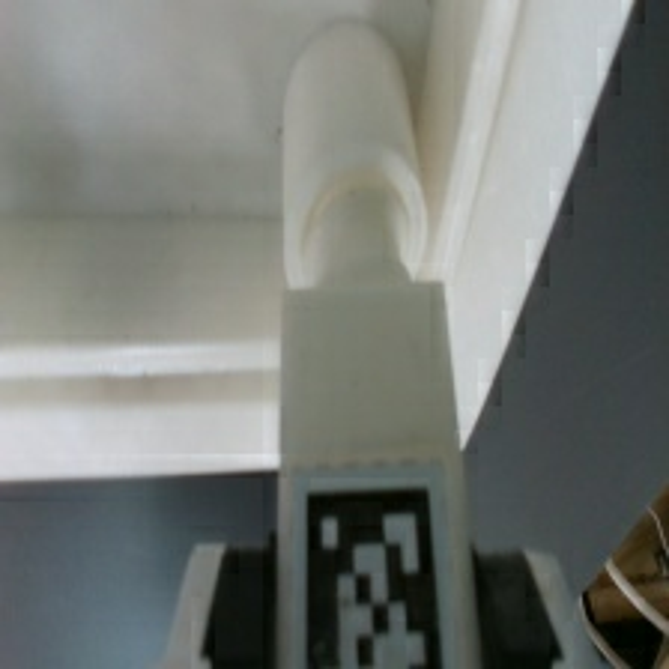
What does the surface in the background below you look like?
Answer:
It is a plain, dark grey-blue surface.
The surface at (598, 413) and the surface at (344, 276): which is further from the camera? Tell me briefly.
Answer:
It's the surface at (598, 413).
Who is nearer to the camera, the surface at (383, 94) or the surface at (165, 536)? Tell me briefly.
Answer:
The surface at (383, 94), I think.
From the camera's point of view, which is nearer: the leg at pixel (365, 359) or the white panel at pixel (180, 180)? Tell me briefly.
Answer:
The nearer one is the leg.
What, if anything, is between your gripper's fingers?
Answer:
A white post with a black-and-white marker
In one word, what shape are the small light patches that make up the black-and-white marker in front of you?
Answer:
Square
